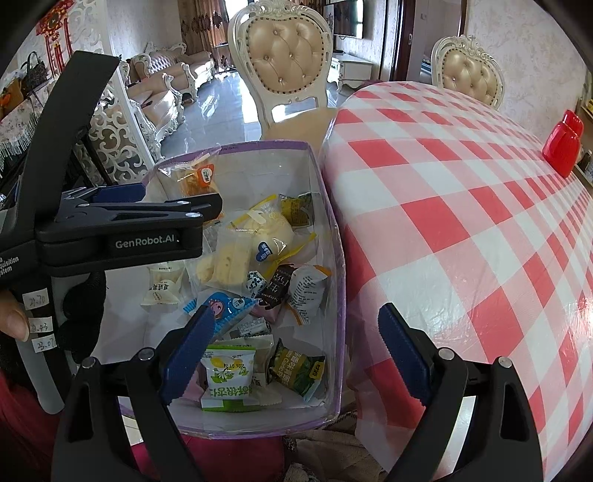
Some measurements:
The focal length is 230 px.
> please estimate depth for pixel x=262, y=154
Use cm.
roughly 30.6 centimetres
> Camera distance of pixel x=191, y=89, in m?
roughly 2.381 metres
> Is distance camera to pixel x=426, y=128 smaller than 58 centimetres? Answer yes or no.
yes
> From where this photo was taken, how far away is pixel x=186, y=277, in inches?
roughly 11.3 inches
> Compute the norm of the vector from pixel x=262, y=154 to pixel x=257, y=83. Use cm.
roughly 69.7 centimetres
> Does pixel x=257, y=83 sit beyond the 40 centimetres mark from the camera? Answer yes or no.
yes
